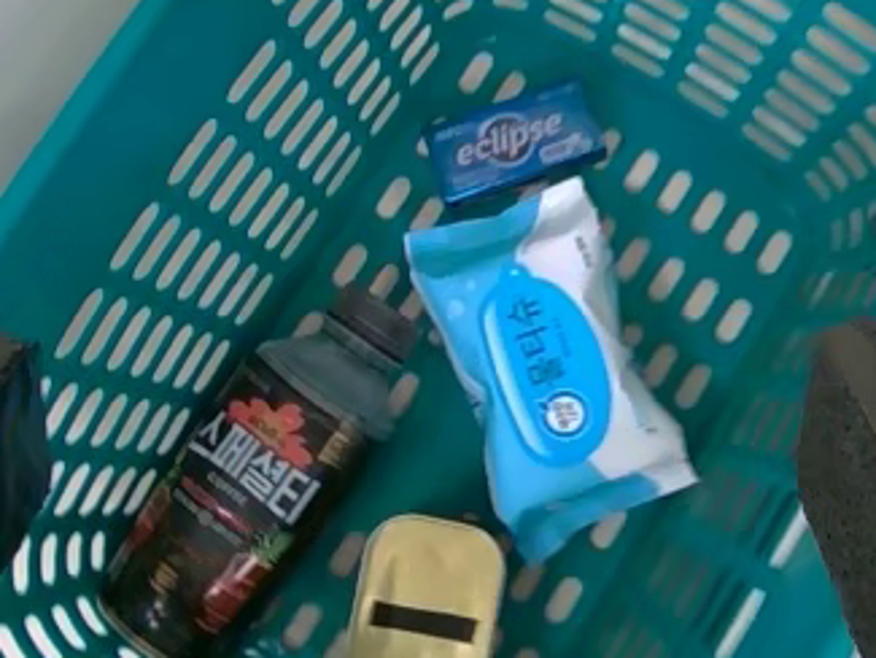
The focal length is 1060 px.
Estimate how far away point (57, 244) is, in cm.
31.0
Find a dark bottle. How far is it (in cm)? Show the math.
Location: (252, 478)
Edges: (138, 648), (378, 303)
Span in the image = sqrt((378 - 138)^2 + (648 - 303)^2) = 420 px
True span ≈ 16.1 cm
Distance = focal length * true span / span in the image = 1060 * 16.1 / 420 = 40.6 cm
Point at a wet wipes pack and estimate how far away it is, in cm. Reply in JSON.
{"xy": [556, 357], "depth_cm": 42.0}
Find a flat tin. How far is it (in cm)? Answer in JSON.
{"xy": [419, 645], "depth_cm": 41.5}
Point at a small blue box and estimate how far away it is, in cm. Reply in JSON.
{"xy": [516, 138], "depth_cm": 47.0}
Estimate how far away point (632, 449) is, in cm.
42.2
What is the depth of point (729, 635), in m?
0.323
